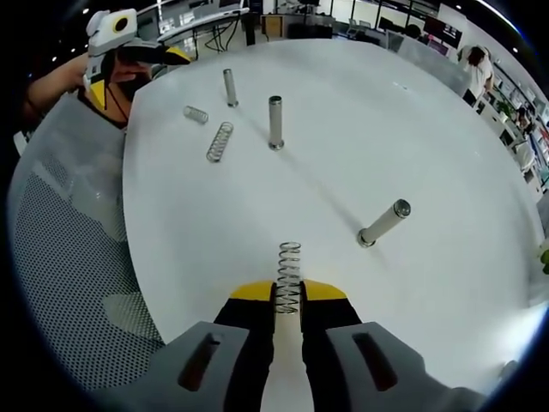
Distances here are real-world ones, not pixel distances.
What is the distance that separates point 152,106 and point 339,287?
0.43m

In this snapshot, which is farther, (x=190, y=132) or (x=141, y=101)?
(x=141, y=101)

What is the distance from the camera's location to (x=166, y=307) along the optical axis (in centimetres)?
10.9

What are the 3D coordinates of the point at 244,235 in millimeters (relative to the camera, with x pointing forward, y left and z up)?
(142, 31, -27)

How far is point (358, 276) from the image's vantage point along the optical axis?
12.6 centimetres

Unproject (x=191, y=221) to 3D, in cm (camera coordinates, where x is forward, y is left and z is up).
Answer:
(14.7, 8.1, -1.8)

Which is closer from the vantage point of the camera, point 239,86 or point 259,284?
point 259,284

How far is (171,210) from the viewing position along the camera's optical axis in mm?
152

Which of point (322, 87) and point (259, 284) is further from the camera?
point (322, 87)

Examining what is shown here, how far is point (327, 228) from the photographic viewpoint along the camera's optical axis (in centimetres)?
14.6

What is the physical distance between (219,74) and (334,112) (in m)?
0.28

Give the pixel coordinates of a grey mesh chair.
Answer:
(69, 249)

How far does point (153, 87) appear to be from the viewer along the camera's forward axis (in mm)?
333

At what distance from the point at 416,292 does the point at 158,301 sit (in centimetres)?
22.5

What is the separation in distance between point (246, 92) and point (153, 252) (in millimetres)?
266

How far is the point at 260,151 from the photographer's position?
18.7 cm

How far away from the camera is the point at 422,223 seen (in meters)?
0.15

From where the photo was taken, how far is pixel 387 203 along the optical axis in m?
0.16
